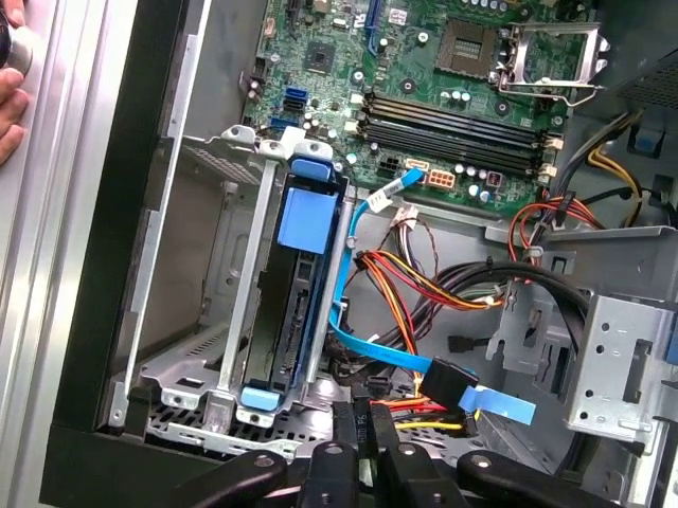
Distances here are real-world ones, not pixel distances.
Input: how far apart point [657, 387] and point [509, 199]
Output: 17.8 centimeters.
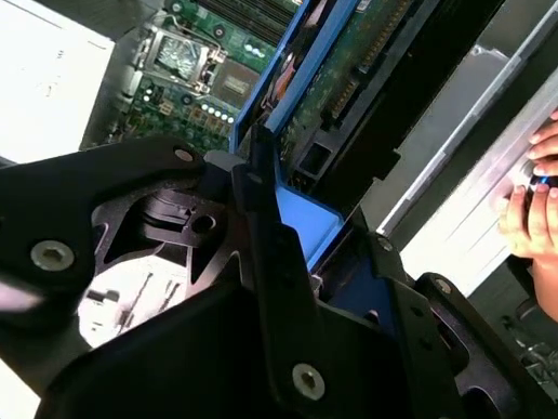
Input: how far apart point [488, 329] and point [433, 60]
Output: 7.4 centimeters.
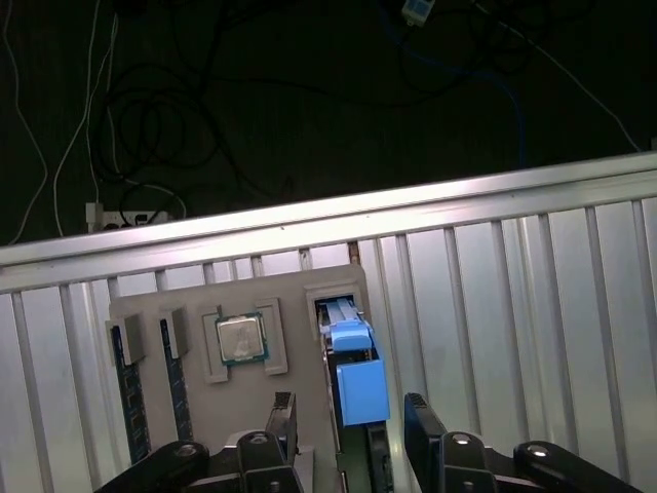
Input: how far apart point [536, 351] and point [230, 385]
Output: 25.5 centimeters.
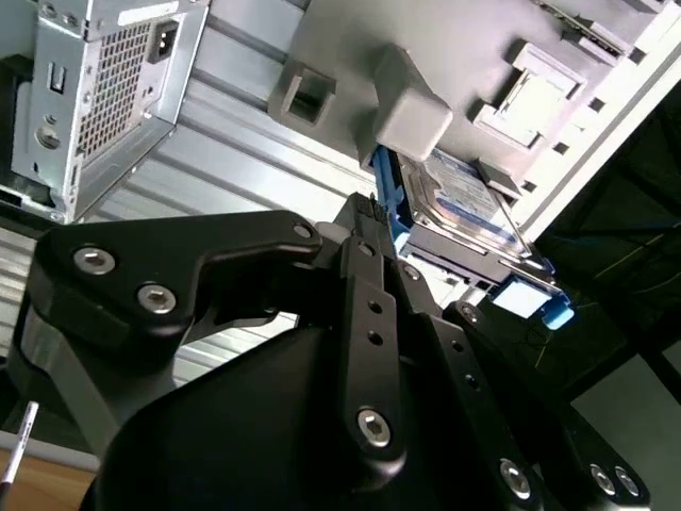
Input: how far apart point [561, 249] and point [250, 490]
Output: 153.8 centimeters.
